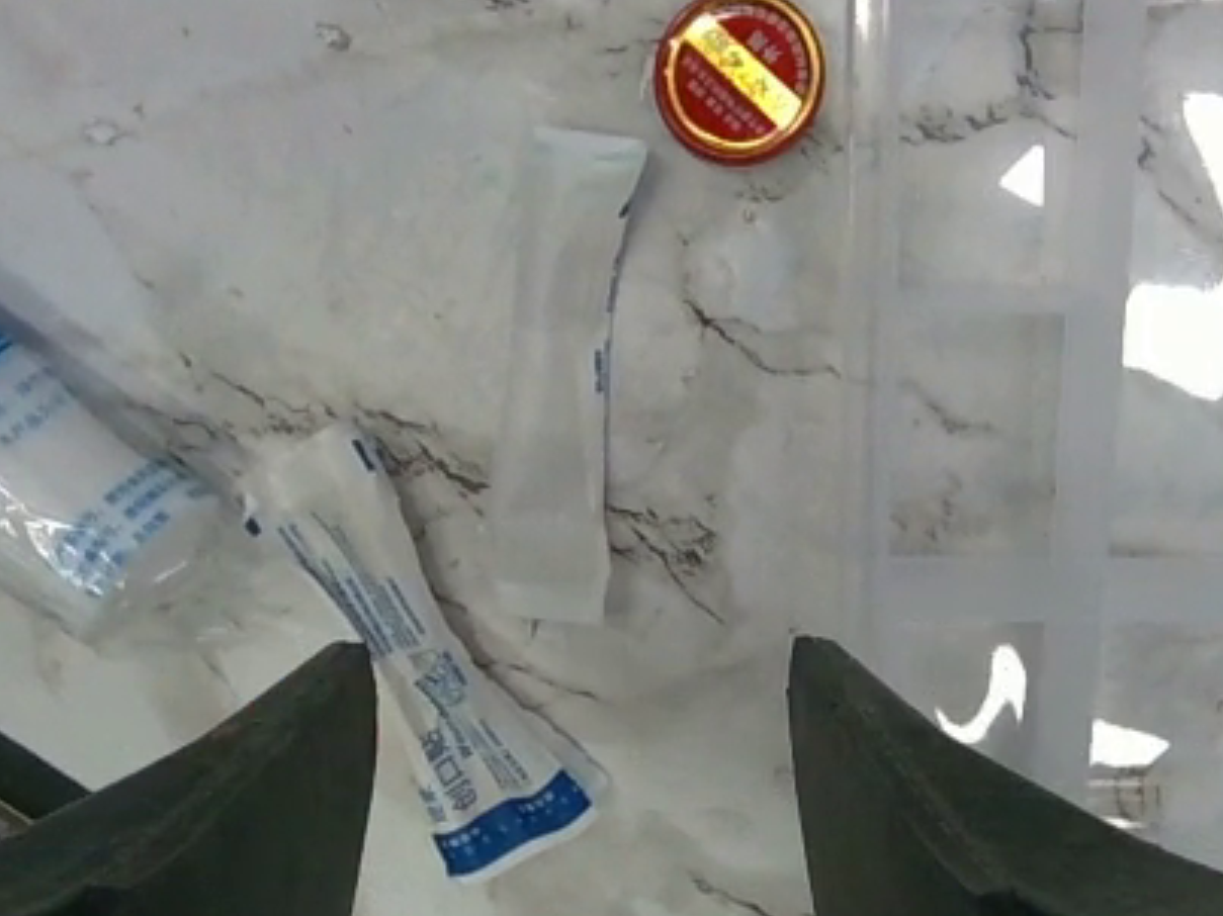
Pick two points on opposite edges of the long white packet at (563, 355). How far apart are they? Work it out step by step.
True size ≈ 8.3 cm
Edge pixels: (541, 616), (582, 136)
Size in the image = √((582 - 541)² + (616 - 136)²) = 482 px
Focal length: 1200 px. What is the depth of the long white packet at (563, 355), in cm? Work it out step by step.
Depth = focal length · true size / size in the image = 1200 · 8.3 / 482 = 20.7 cm
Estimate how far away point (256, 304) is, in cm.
20.5
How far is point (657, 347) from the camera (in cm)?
19.8
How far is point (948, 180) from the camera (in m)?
0.19
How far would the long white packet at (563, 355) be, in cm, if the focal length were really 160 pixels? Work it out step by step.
Depth = focal length · true size / size in the image = 160 · 8.3 / 482 = 2.8 cm
